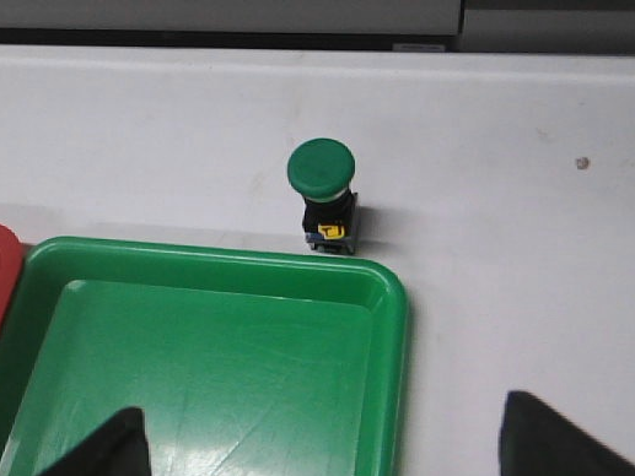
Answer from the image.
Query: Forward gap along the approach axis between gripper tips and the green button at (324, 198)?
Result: 0.229 meters
